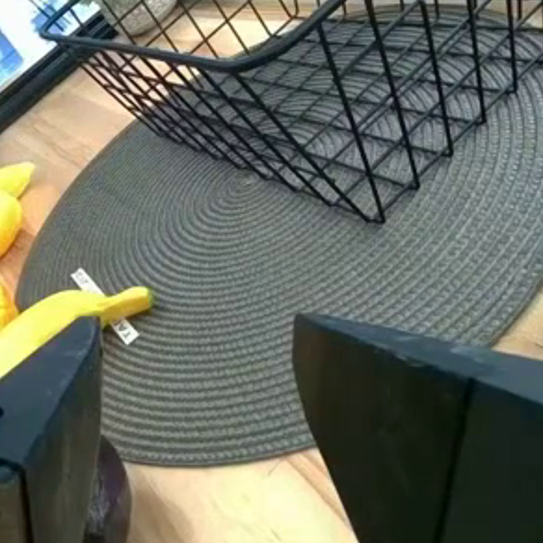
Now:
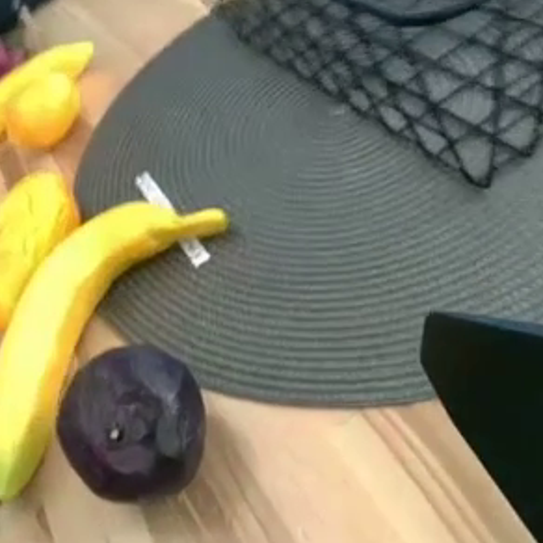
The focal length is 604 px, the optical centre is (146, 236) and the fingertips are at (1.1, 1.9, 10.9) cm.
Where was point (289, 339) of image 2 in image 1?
[214, 399]
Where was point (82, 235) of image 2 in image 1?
[13, 327]
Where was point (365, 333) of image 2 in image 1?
[284, 380]
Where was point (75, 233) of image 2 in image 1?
[6, 327]
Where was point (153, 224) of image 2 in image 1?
[81, 308]
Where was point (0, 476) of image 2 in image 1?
out of view
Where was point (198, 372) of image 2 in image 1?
[129, 448]
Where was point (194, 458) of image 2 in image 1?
[117, 534]
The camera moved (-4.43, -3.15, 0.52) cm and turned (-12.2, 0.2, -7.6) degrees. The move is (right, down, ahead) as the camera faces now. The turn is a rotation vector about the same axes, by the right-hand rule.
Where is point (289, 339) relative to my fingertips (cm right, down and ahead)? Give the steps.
Match in image 1: (214, 399)
Lens distortion: small
Corrected for the turn = (214, 399) rotated by (12.2, -0.2, 7.6) degrees = (197, 274)
Shift in x = 197 - 289 = -92 px
Pixels from centre = 197 - 146 = 51 px
Depth = (focal length * move right - pixels from centre * move ahead) / shift = (604 * (-4.43) - 51 * 0.52) / (-92) = (-2675.72 - 26.52) / (-92) = -2702.24 / (-92) = 29.4 cm
Right of the camera = (x - centre x) * depth / focal length = (289 - 146) * 29.4 / 604 = 7.0 cm
Down from the camera = (y - centre y) * depth / focal length = (339 - 236) * 29.4 / 604 = 5.0 cm
From the fingertips = (right, down, depth) - fingertips = (7.0, 5.0, 29.4) - (1.1, 1.9, 10.9) = (5.9, 3.1, 18.5) cm
Is that point where the fingertips would close? no
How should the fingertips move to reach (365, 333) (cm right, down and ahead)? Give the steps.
Match in image 1: (284, 380)
Lens distortion: small
Corrected for the turn = (284, 380) rotated by (12.2, -0.2, 7.6) degrees = (266, 265)
Shift in x = 266 - 365 = -99 px
Pixels from centre = 266 - 146 = 120 px
Depth = (focal length * move right - pixels from centre * move ahead) / shift = (604 * (-4.43) - 120 * 0.52) / (-99) = (-2675.72 - 62.4) / (-99) = -2738.12 / (-99) = 27.7 cm
Right of the camera = (x - centre x) * depth / focal length = (365 - 146) * 27.7 / 604 = 10.0 cm
Down from the camera = (y - centre y) * depth / focal length = (333 - 236) * 27.7 / 604 = 4.4 cm
From the fingertips = (right, down, depth) - fingertips = (10.0, 4.4, 27.7) - (1.1, 1.9, 10.9) = (8.9, 2.5, 16.8) cm
Is that point where the fingertips would close? no
